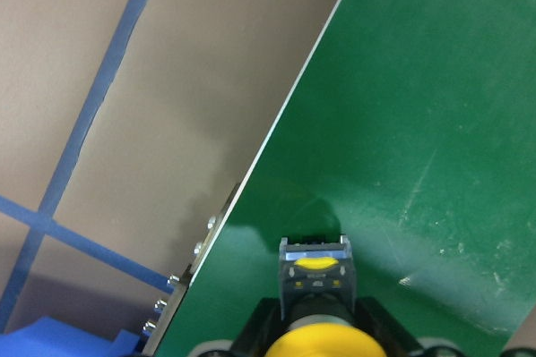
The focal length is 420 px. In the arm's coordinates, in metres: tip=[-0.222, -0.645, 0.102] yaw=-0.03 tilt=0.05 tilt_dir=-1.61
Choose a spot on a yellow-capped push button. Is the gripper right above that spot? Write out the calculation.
Yellow-capped push button: pixel (322, 263)
Going straight down, the gripper lands at: (304, 236)
Offset right in the image ≈ 0.002 m
Offset up in the image ≈ 0.024 m (as if seen from straight overhead; perspective puts the point's pixel below the landing spot)
Image right, in the arm's axes = (cos(yaw), sin(yaw)) = (cos(-0.03), sin(-0.03)) = (1.000, -0.030)
Image up, in the arm's axes = (-sin(yaw), cos(yaw)) = (0.030, 1.000)
Move = offset right · image right + offset up · image up = 0.002 · (1.000, -0.030) + 0.024 · (0.030, 1.000) = (0.003, 0.024) m
Target = tip + move = (-0.222, -0.645) + (0.003, 0.024) = (-0.219, -0.621) m
Length of the move = √(0.003² + 0.024²) = 0.024 m
Lined up (within 0.02 m)? 0.024 ≥ 0.02, so no
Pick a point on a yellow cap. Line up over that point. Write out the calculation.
Yellow cap: pixel (328, 353)
Going straight down, the gripper lands at: (304, 236)
Offset right in the image ≈ 0.001 m
Offset up in the image ≈ 0.015 m (as if seen from straight overhead; perspective puts the point's pixel below the landing spot)
Image right, in the arm's axes = (cos(yaw), sin(yaw)) = (cos(-0.03), sin(-0.03)) = (1.000, -0.030)
Image up, in the arm's axes = (-sin(yaw), cos(yaw)) = (0.030, 1.000)
Move = offset right · image right + offset up · image up = 0.001 · (1.000, -0.030) + 0.015 · (0.030, 1.000) = (0.001, 0.015) m
Target = tip + move = (-0.222, -0.645) + (0.001, 0.015) = (-0.221, -0.630) m
Length of the move = √(0.001² + 0.015²) = 0.015 m
Lined up before the move (within 0.02 m)? 0.015 < 0.02, so yes
